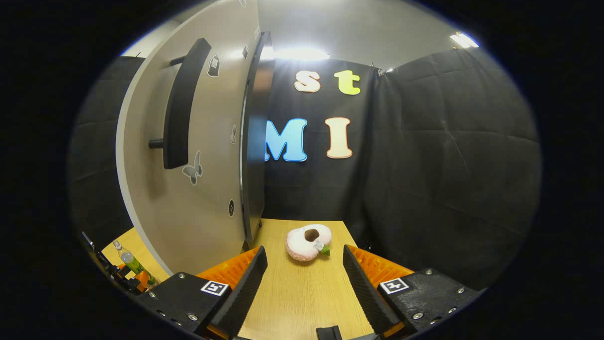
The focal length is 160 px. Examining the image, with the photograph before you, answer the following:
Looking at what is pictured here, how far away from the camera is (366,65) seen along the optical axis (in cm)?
92.4

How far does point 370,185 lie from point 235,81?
0.842 m

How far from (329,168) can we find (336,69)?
0.830m

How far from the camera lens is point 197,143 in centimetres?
18.2

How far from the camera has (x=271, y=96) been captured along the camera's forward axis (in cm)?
87.6

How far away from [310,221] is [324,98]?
2.773ft

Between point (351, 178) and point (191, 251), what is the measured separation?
86.8cm

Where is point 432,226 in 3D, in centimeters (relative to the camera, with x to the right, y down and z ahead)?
(55.3, 26.1, 45.2)

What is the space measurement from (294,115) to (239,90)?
1.983ft

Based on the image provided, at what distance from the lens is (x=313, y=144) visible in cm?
89.1

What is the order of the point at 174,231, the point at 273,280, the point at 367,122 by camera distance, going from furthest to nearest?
the point at 367,122 → the point at 273,280 → the point at 174,231

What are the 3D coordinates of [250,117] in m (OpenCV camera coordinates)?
(-0.135, -0.158, 0.382)

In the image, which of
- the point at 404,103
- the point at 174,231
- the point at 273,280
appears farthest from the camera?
the point at 404,103

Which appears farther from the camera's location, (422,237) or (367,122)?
(367,122)

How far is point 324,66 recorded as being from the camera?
0.914 metres

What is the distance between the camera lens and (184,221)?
0.473 feet

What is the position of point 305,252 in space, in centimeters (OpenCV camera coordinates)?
(1.2, 33.4, 49.6)

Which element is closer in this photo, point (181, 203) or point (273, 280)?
point (181, 203)

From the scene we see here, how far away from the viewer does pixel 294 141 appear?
0.886 m

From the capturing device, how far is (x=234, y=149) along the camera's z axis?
347 millimetres

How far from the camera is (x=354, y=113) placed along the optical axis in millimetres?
901

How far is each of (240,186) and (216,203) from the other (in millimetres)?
146
